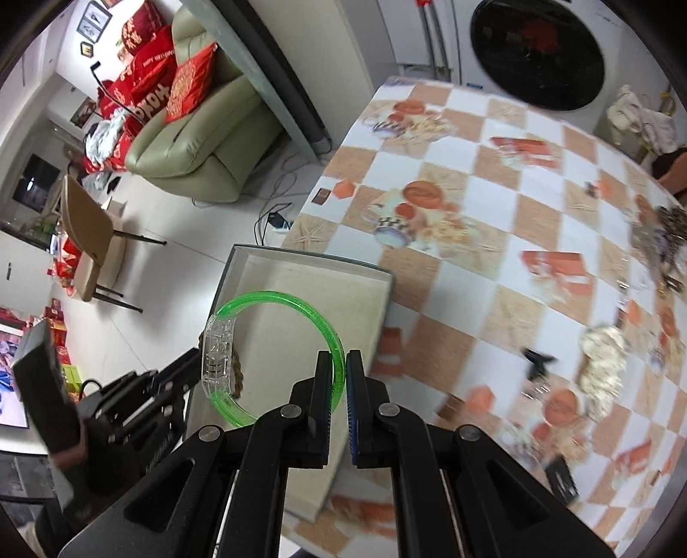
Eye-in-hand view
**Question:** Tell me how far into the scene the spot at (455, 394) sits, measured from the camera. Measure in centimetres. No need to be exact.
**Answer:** 23 centimetres

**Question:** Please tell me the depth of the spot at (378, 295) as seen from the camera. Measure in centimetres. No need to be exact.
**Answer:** 28 centimetres

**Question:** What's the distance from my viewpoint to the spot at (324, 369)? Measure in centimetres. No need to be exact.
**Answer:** 10 centimetres

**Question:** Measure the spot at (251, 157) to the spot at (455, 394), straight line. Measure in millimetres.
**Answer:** 1069 millimetres

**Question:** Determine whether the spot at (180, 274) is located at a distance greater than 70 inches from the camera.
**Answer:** no

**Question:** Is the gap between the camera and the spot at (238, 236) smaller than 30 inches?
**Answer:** no

